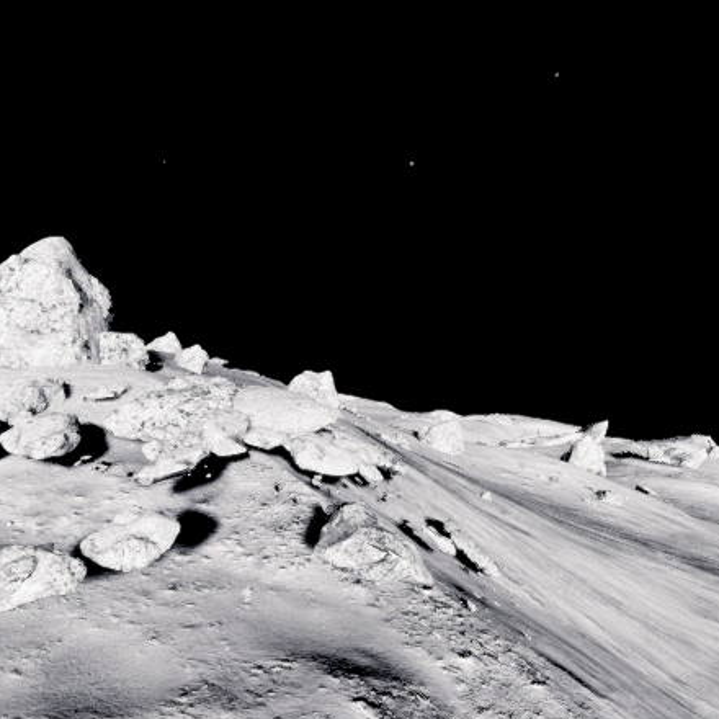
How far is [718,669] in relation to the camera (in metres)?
11.8

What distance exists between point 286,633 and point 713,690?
9.82 metres

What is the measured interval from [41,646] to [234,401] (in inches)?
171

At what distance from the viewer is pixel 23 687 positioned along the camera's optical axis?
2.97 m

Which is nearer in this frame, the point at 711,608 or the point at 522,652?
the point at 522,652

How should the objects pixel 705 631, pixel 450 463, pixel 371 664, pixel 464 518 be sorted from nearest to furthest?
pixel 371 664
pixel 464 518
pixel 705 631
pixel 450 463

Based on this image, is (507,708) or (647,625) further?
(647,625)

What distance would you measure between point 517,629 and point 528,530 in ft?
38.3

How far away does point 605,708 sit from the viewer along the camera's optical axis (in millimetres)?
4562

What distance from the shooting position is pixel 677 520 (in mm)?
40496

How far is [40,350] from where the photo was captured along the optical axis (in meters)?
9.32

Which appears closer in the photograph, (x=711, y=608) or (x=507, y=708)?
(x=507, y=708)

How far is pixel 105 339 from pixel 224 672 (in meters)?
8.55

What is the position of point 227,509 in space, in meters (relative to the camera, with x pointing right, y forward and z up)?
(-1.45, 5.83, -1.62)

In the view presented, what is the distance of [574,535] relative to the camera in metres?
20.1

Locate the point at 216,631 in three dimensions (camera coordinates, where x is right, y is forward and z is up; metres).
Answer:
(-1.03, 3.88, -1.94)

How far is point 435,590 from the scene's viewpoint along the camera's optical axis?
16.3 ft

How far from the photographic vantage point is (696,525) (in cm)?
4162

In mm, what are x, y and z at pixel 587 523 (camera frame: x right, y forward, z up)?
(12190, 29039, -8753)

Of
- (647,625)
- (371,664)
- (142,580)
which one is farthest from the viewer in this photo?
(647,625)

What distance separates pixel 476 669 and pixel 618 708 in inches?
67.8

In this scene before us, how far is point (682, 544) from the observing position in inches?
1273

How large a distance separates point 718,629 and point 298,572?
1552 cm
